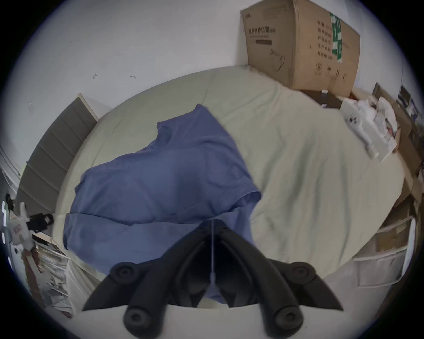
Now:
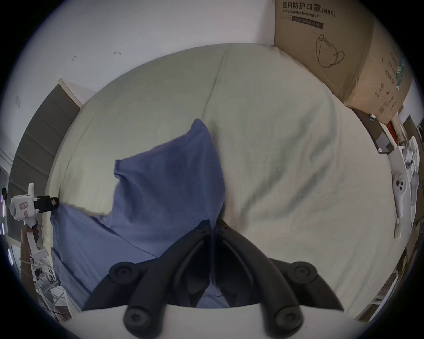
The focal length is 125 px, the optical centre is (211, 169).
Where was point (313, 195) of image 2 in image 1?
[257, 120]
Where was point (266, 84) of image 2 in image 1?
[234, 88]
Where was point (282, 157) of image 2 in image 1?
[238, 111]
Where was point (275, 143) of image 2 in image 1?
[235, 107]
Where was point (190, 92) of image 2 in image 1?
[193, 97]
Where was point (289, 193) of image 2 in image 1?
[242, 120]
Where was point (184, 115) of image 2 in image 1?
[192, 105]
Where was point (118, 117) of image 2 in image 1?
[149, 113]
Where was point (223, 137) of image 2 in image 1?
[211, 109]
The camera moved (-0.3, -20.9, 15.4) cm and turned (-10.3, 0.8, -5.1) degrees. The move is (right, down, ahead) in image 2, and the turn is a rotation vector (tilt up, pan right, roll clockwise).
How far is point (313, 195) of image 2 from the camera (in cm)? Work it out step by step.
Same point in image 1: (257, 120)
Lens distortion: too large to triangulate
Depth ~ 12.8 cm
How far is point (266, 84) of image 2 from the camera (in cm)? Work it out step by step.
Same point in image 1: (234, 88)
Lens distortion: too large to triangulate
Depth ~ 22.5 cm
